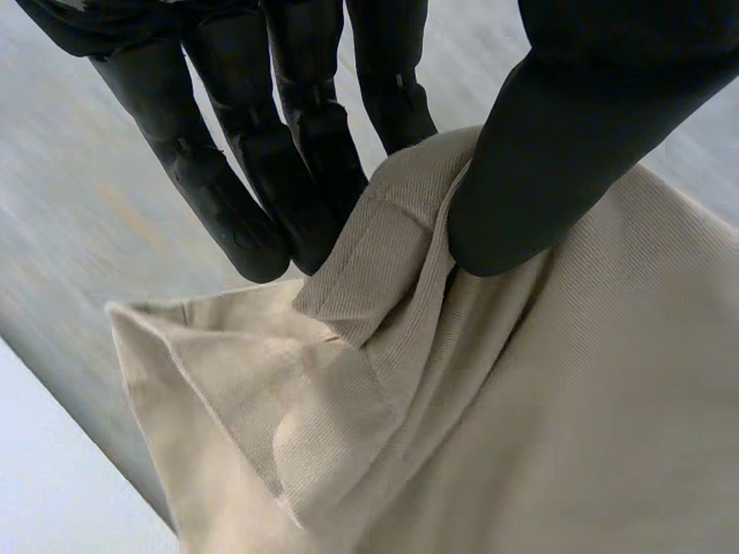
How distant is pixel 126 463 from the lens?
0.566 m

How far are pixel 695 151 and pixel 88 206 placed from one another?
802 millimetres

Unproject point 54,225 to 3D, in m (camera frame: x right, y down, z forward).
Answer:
(-0.415, -0.073, 0.590)

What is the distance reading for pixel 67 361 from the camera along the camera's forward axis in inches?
22.65

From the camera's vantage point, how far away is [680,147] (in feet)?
1.938

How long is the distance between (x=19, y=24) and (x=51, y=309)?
1.249 feet

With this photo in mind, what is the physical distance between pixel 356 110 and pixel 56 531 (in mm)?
621

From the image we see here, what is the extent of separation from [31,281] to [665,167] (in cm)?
84.1

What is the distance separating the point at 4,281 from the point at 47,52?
1.013ft

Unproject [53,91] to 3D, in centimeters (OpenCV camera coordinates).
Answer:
(-42.2, -25.2, 59.8)

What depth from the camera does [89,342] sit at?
0.578 metres

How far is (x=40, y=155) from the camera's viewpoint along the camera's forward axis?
59.6 cm

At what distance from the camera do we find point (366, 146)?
1.960 ft

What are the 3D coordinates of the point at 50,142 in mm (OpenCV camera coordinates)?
(-425, -184, 596)

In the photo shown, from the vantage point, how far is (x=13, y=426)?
1.753 ft

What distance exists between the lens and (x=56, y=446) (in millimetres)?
542

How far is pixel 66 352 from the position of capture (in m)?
0.576

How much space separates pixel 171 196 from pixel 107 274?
129mm
